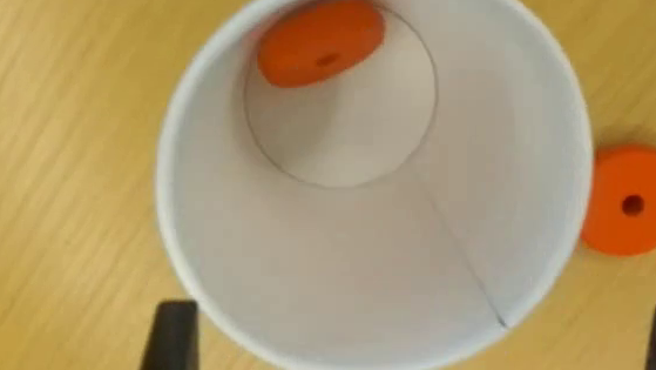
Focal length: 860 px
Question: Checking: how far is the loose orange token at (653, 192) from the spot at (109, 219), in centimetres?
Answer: around 17.6 centimetres

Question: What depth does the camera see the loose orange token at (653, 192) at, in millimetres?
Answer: around 280 millimetres

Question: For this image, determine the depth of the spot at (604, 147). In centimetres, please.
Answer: around 28.6 centimetres

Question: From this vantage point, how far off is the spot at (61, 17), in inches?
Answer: around 10.5 inches

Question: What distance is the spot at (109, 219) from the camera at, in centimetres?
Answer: around 28.7 centimetres

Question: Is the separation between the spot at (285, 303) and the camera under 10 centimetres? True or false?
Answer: false

